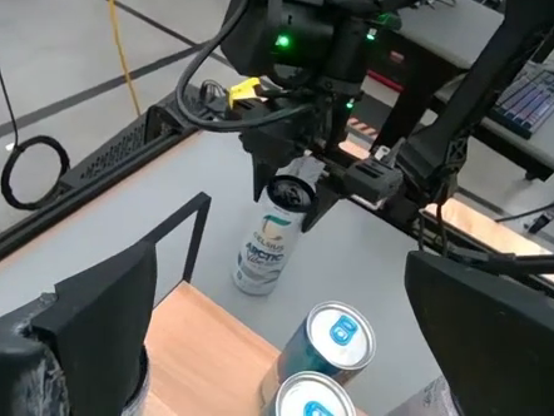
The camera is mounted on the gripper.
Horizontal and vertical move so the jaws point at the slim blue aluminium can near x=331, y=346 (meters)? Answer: Right by 0.053m, then down by 0.143m.
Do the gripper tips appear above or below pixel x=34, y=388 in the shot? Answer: Above.
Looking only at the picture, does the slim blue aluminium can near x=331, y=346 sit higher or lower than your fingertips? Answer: Lower.
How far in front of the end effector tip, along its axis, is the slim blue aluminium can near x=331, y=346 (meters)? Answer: Roughly 0.136m.
